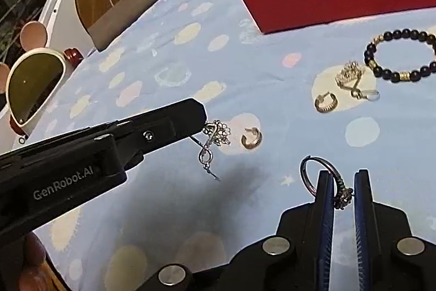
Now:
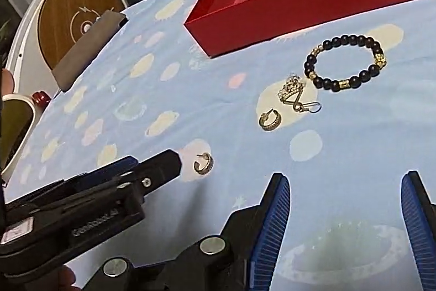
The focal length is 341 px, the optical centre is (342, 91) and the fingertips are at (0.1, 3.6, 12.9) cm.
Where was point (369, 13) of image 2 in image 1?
[428, 10]
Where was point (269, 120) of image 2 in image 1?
[325, 102]
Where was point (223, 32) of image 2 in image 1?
[279, 10]
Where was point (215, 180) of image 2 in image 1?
[263, 155]
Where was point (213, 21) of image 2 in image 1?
out of view
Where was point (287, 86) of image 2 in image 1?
[345, 71]
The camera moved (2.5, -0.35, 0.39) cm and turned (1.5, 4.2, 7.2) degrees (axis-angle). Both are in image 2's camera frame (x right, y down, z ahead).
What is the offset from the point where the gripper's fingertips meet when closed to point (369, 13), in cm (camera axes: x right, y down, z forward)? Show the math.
Same point in image 1: (428, 10)
Lens distortion: too large to triangulate
Depth ≈ 29.9 cm
Right of the camera ≈ 2.4 cm
Down from the camera ≈ -7.0 cm
From the fingertips = (right, down, depth) − fingertips = (2.4, -7.0, 29.9) − (0.1, 3.6, 12.9) = (2.3, -10.6, 17.0) cm
Would the fingertips close on that exact spot? no
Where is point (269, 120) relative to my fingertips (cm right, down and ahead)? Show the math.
Same point in image 1: (325, 102)
Lens distortion: small
With the camera's turn undone = (325, 102) rotated by (-1.5, -4.2, -7.2) degrees = (302, 115)
Parallax in x = 302 − 269 = 33 px
Pixels from centre = 302 − 342 = -40 px
Depth = (focal length × move right − pixels from centre × move ahead) / parallax = (341 × 2.5 − (-40) × 0.39) / 33 = (852.5 − (-15.6)) / 33 = 868.1 / 33 = 26.3 cm
Right of the camera ≈ -5.8 cm
Down from the camera ≈ 2.3 cm
From the fingertips = (right, down, depth) − fingertips = (-5.8, 2.3, 26.3) − (0.1, 3.6, 12.9) = (-5.9, -1.3, 13.4) cm
Would the fingertips close on that exact spot? no
